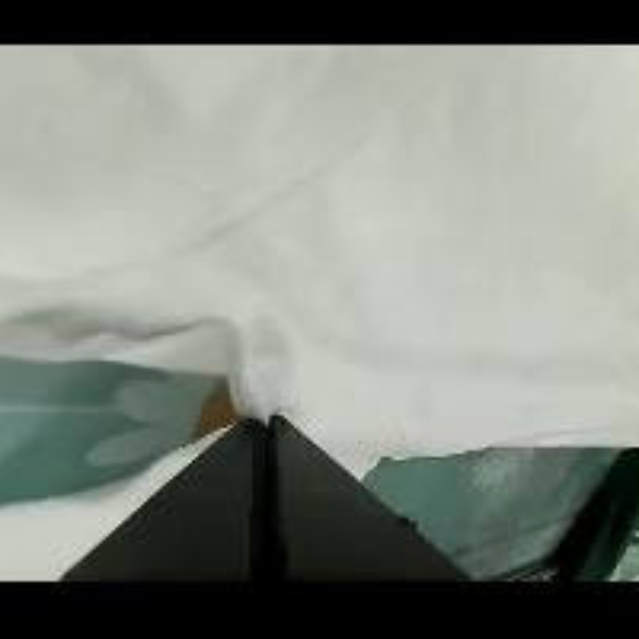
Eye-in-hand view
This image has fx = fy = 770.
The surface at [14, 442] and the surface at [27, 496]: distance? Use centimetres. A rough figure will do. Tell me briefly.
=> Roughly 2 centimeters.
how far is the surface at [30, 391] from the surface at [177, 407] in real life
Use centimetres. A rough figure will do. Tell me briefly.
=> Around 5 centimeters, point to point.
Based on this photo, what's the distance between the surface at [71, 487] and the surface at [94, 410]? Use centimetres. A rough figure will do. Tell me briefly.
=> About 3 centimeters apart.
Looking at this photo, what's the depth of the surface at [49, 384]? Use centimetres. A rough figure will do. Answer in a sentence.
=> Its depth is about 21 centimeters.
What's the range from the camera to the surface at [177, 407]? Use centimetres. A rough figure will do. Tell me briefly.
=> Depth: 25 centimeters.
